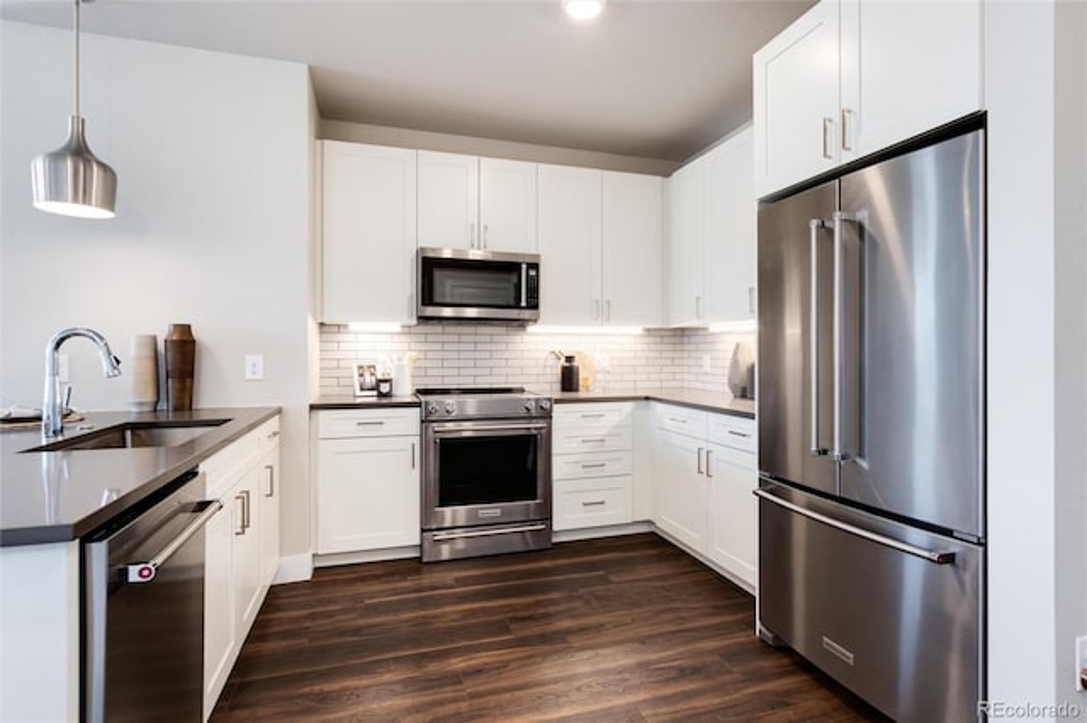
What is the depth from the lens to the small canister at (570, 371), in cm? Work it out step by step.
Opposite edges: (570, 355), (570, 392)
Physical size parallel to the image plane ≈ 27.0 cm
Apparent size = 392 − 355 = 37 px
Focal length ≈ 540 px
Distance = focal length × physical size ÷ apparent size = 540 × 27.0 ÷ 37 = 394.1 cm
